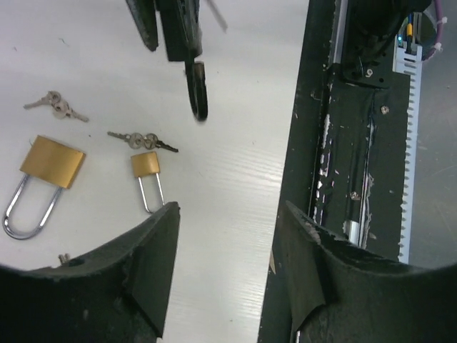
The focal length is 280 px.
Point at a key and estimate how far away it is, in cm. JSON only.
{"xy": [53, 96], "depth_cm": 33.6}
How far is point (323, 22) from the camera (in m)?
0.41
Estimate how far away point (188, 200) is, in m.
0.33
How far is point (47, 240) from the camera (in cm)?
31.0
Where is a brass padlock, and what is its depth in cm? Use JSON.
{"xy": [53, 162], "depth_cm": 31.1}
